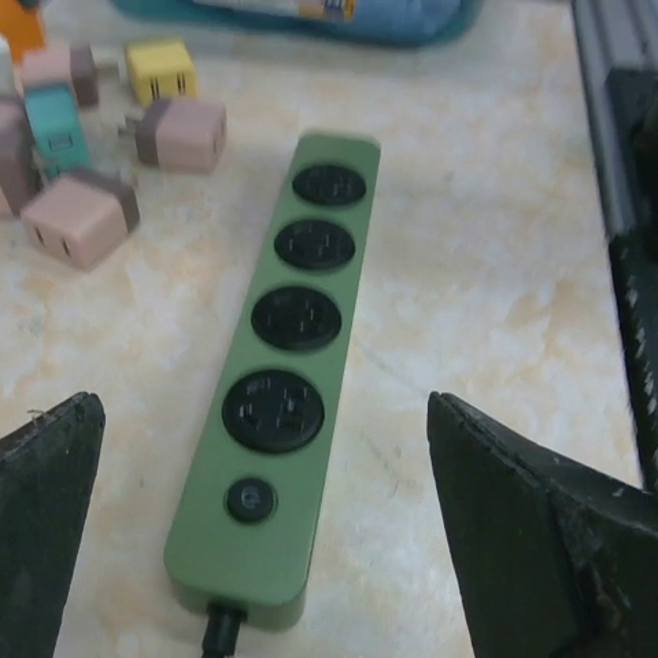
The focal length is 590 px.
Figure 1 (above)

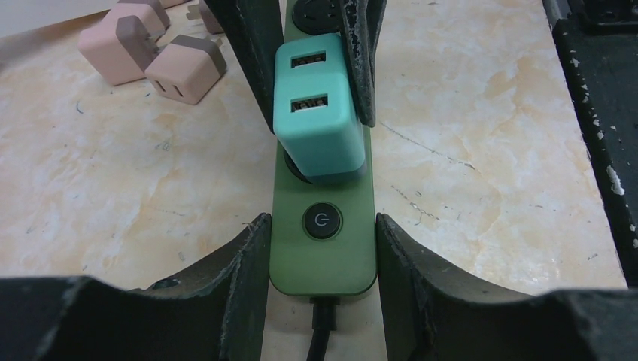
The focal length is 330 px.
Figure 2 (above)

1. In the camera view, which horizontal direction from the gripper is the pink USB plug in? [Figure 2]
Left.
